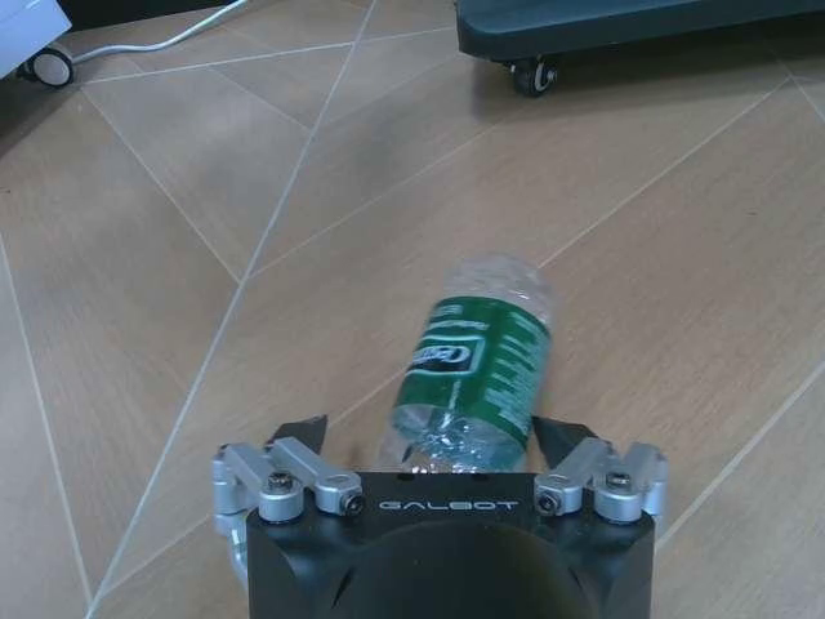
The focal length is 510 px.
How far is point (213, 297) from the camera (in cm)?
34.6
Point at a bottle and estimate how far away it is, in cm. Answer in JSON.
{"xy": [462, 413], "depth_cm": 18.6}
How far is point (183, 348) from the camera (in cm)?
31.8
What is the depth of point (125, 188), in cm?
47.0
